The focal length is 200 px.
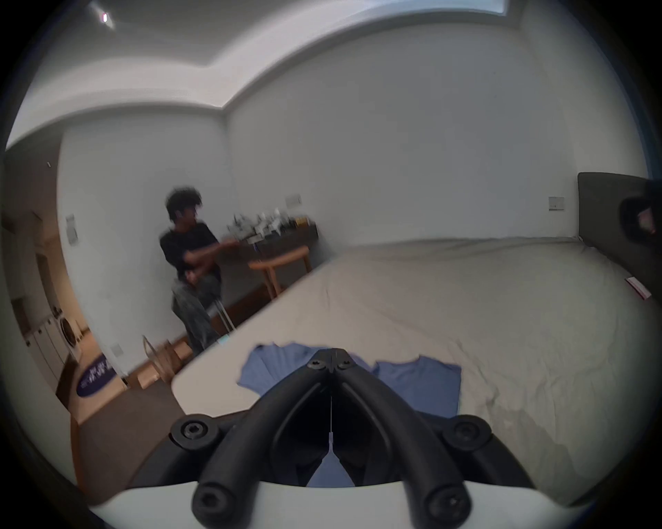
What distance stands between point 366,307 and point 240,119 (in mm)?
2339

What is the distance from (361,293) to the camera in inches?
31.95

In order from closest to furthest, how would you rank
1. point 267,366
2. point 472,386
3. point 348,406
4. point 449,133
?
point 348,406, point 472,386, point 267,366, point 449,133

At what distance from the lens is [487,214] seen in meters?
1.047

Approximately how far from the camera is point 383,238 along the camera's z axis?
148.1cm

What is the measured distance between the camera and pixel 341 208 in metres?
1.549

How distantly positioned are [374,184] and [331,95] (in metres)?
0.857

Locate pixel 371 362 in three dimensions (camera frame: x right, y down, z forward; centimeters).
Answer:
(10.1, 24.4, 44.9)

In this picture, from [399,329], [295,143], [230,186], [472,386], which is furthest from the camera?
[230,186]

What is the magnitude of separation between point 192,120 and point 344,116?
169.2 cm

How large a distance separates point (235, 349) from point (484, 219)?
159.7 cm

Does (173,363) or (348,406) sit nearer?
(348,406)

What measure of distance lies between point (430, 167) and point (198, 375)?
5.381 feet

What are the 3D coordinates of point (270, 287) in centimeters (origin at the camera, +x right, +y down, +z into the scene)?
(-47.8, 17.4, 149.5)

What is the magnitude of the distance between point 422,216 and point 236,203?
1906 mm

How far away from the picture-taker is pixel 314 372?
83mm

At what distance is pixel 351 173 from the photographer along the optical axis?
1.401m

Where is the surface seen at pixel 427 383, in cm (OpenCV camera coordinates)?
(20.8, 25.5, 34.1)

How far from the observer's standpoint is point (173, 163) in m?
1.325

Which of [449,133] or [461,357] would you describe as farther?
[449,133]

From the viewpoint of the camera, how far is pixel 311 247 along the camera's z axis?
182.2 cm

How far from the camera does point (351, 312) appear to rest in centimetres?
69.2

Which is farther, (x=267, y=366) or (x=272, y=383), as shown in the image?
(x=267, y=366)
